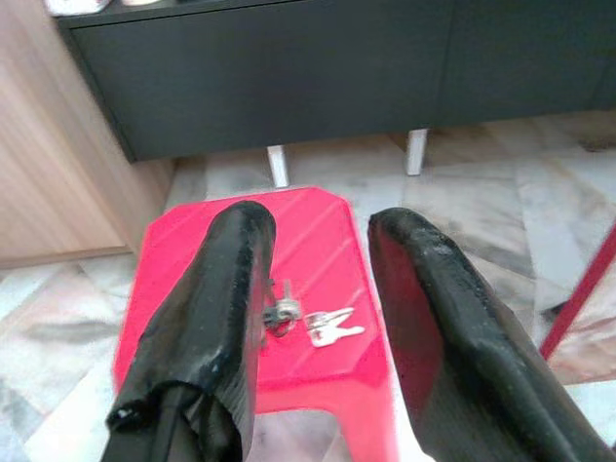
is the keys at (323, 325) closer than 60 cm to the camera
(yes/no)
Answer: yes
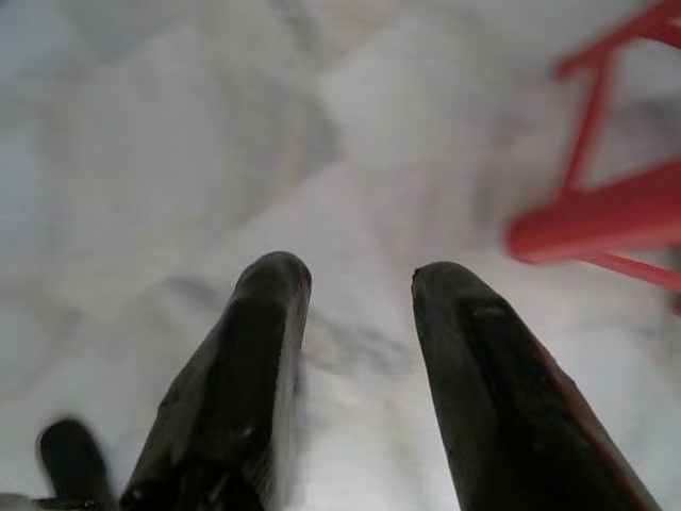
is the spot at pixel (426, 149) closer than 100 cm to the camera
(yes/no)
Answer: yes
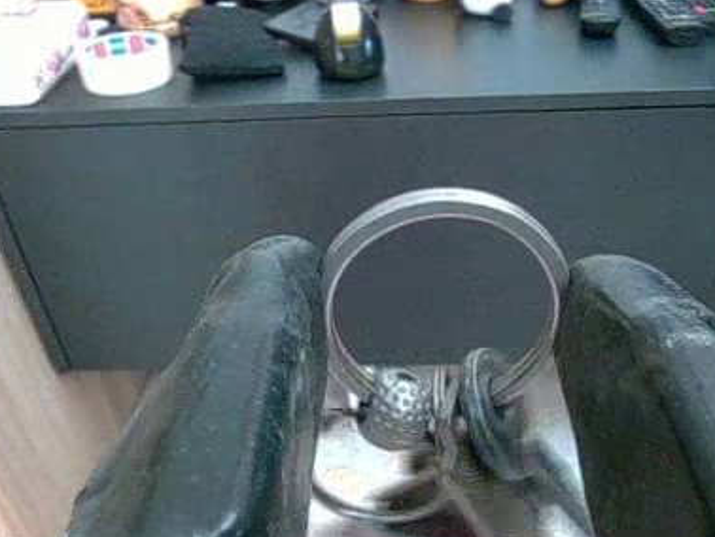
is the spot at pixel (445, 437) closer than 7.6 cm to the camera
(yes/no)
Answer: no
